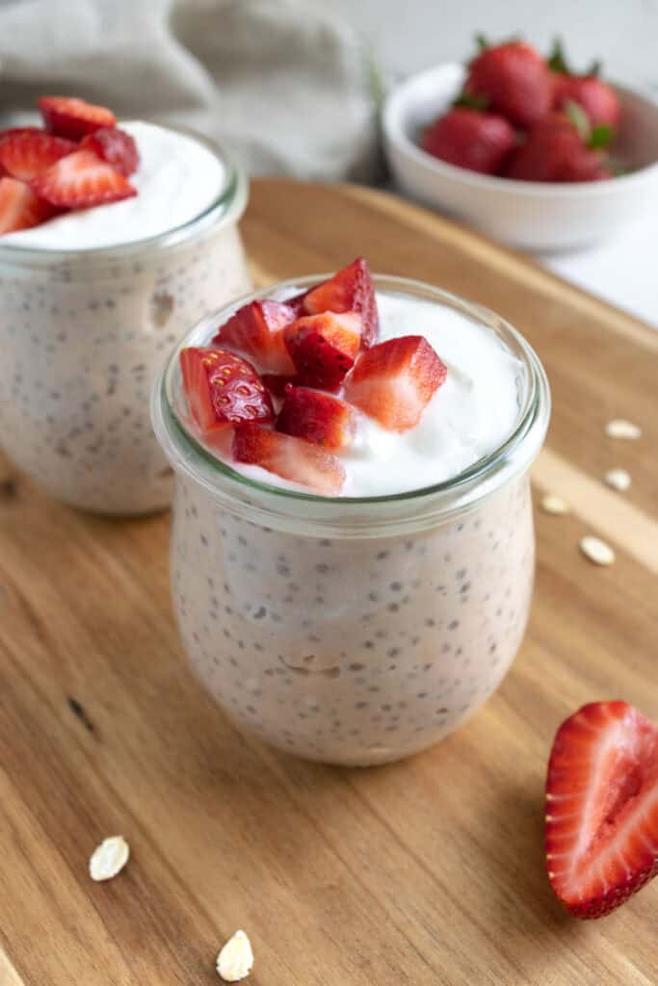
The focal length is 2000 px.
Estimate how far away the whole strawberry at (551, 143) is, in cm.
57.8
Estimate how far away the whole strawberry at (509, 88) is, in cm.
59.8
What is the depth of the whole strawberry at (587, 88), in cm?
59.9
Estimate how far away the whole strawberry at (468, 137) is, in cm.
59.0
